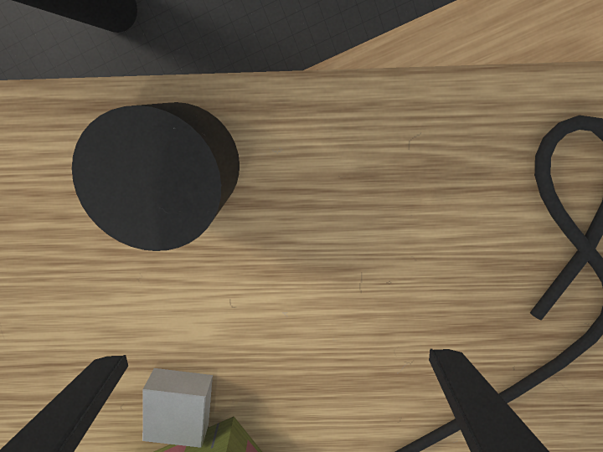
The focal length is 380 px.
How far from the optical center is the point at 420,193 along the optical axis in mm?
166

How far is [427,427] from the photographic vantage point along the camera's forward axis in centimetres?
21.2

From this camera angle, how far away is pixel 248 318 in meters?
0.19

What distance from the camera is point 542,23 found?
0.473 feet

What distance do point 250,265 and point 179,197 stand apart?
0.200ft

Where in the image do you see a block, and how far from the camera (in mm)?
(176, 408), 188 mm

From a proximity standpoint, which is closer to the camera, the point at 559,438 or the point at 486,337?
the point at 486,337

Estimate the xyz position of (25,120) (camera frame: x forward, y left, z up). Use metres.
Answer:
(0.157, 0.115, 0.044)

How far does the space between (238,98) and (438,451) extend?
222 mm

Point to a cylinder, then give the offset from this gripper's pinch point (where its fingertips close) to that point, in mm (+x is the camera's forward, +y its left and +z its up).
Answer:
[155, 173], offset (18, 42, 55)

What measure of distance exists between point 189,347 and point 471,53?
187mm

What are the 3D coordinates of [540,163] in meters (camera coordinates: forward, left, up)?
(0.157, -0.100, 0.026)

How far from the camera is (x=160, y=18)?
730 mm

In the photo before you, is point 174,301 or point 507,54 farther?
point 174,301

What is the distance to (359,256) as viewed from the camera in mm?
177

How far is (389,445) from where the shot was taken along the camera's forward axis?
0.712 ft

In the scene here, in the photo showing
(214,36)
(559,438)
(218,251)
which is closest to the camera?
(218,251)

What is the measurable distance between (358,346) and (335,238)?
6.2cm

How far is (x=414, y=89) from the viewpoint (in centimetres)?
15.2
